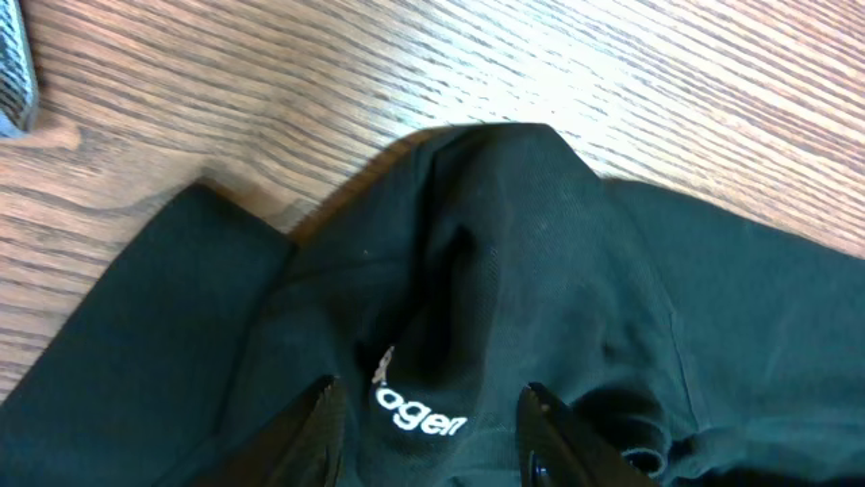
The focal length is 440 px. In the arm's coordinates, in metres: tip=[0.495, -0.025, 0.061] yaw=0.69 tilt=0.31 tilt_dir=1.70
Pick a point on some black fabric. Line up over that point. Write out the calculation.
Black fabric: pixel (739, 351)
Going straight down, the gripper lands at: (404, 311)
Error right in the picture ≈ 0.146 m
Error up in the picture ≈ -0.029 m
Picture right, in the arm's axes = (cos(yaw), sin(yaw)) = (cos(0.69), sin(0.69)) = (0.771, 0.637)
Picture up, in the arm's axes = (-sin(yaw), cos(yaw)) = (-0.637, 0.771)
Move = error right * picture right + error up * picture up = 0.146 * (0.771, 0.637) + (-0.029) * (-0.637, 0.771) = (0.131, 0.071) m
New position = tip + move = (0.495, -0.025) + (0.131, 0.071) = (0.626, 0.046) m
Distance to move = sqrt(0.131^2 + 0.071^2) = 0.149 m
Lined up already (within 0.02 m)? 0.149 >= 0.02, so no
